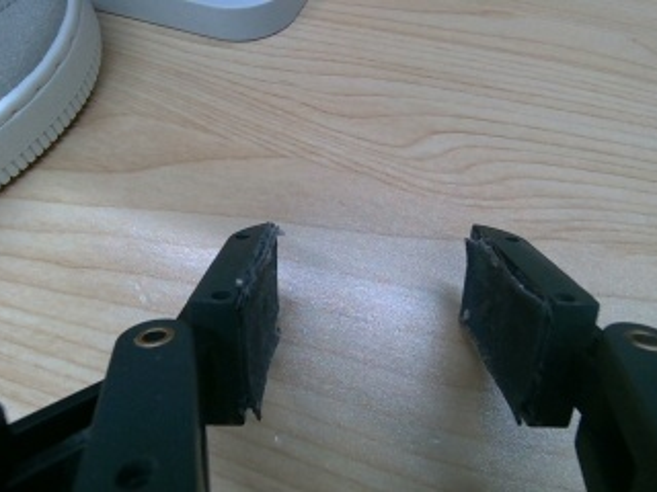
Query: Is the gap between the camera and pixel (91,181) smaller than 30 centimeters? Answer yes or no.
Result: yes
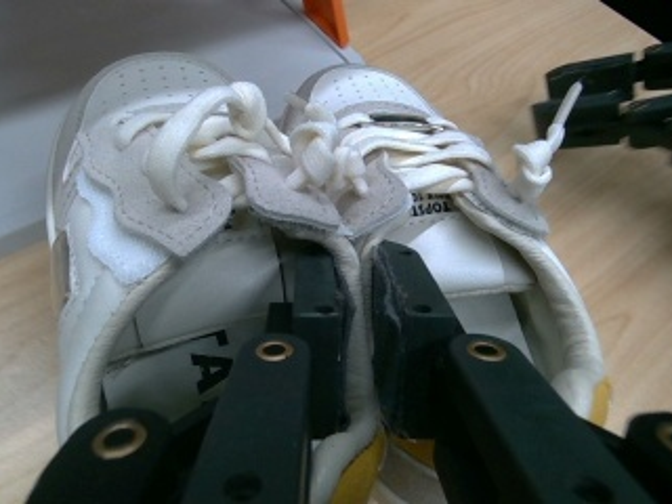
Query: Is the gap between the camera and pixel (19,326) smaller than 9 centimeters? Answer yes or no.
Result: no
